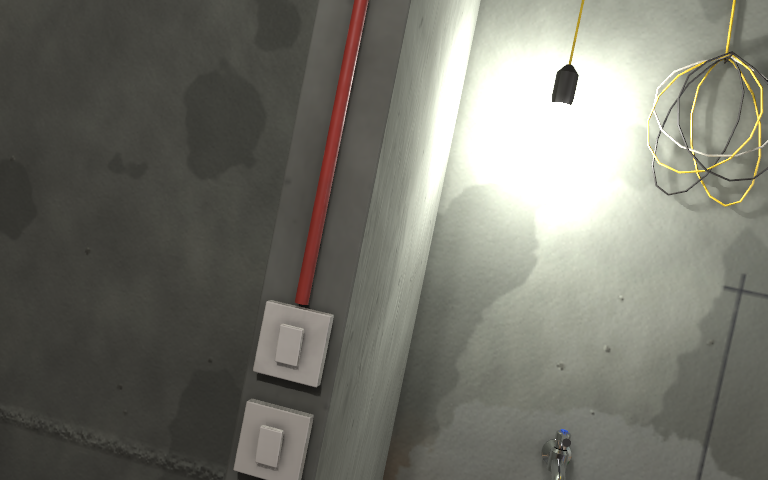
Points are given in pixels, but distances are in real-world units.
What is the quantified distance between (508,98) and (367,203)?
65.8 cm

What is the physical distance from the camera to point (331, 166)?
32.92 inches

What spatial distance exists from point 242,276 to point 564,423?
703 mm

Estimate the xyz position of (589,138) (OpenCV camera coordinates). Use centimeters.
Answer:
(38.7, -19.1, 137.2)

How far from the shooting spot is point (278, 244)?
86.3 cm

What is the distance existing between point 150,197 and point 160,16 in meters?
0.384

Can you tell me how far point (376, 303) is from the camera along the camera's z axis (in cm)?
100.5

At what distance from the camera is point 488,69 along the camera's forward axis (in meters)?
1.409

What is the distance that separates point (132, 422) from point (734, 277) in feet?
4.070

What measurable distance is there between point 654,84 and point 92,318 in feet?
4.077

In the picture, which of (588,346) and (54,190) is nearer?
(588,346)

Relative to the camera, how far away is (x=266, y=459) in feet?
2.755

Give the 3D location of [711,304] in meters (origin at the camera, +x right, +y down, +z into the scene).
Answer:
(0.598, 0.118, 1.329)

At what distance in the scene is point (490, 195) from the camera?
4.621 feet

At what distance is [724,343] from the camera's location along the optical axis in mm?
1325

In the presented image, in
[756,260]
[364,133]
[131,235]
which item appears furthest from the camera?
[131,235]

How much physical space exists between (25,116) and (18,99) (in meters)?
0.042

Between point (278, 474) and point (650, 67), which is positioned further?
point (650, 67)

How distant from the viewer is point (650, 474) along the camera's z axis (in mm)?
1350

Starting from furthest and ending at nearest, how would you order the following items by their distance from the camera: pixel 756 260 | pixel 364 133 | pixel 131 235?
pixel 131 235, pixel 756 260, pixel 364 133

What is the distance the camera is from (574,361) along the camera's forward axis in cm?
137.7

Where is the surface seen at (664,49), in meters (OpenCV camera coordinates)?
(0.518, -0.352, 1.345)

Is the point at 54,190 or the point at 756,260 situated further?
the point at 54,190
